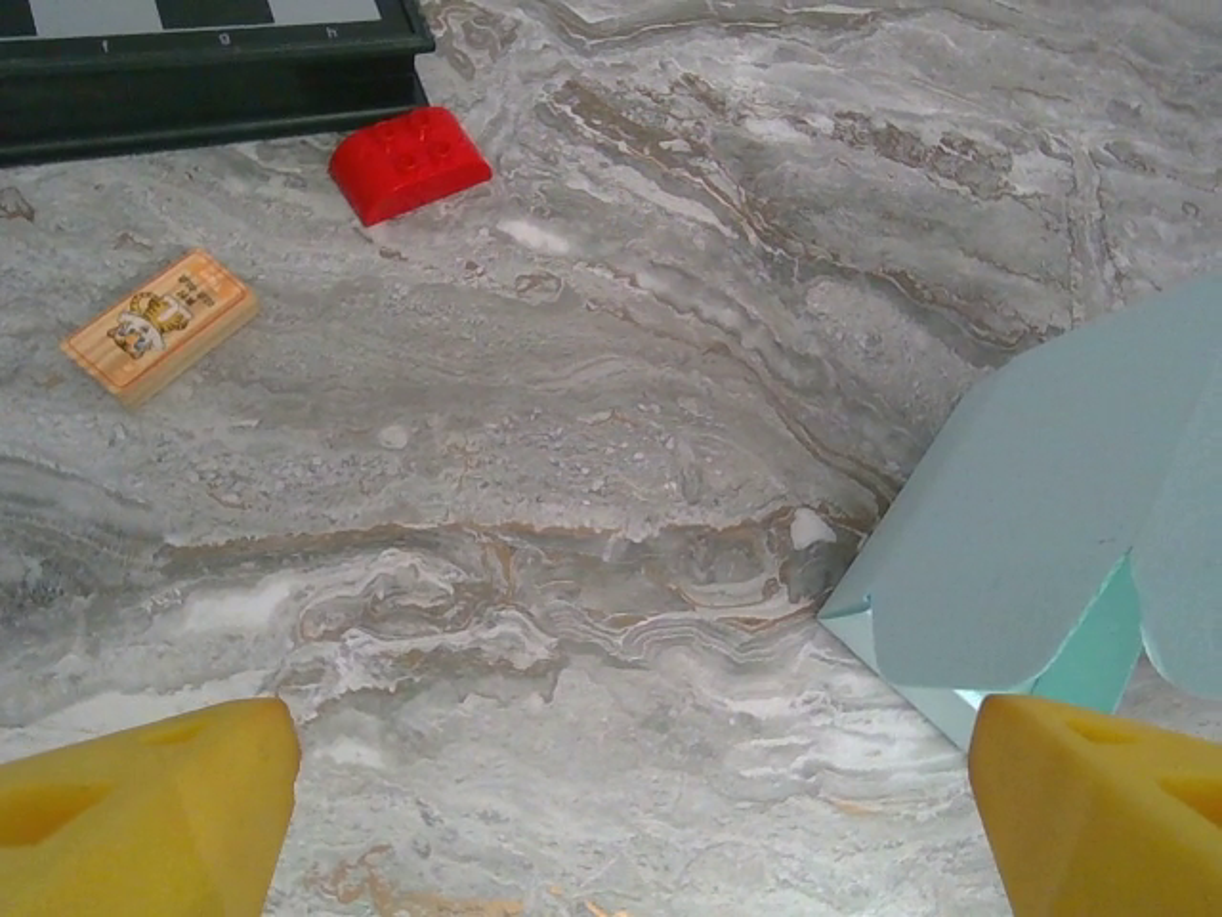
1. If I nudge the red block at (407,163) away from the small orange printed tile at (161,325), which way does it travel in the photo, right or left?
right
2. In the image, which direction should the red block at (407,163) be nudged to increase its distance from the small orange printed tile at (161,325), right or left?
right
3. Rotate this image 180 degrees: would the red block at (407,163) then appear higher than the small orange printed tile at (161,325)?
no
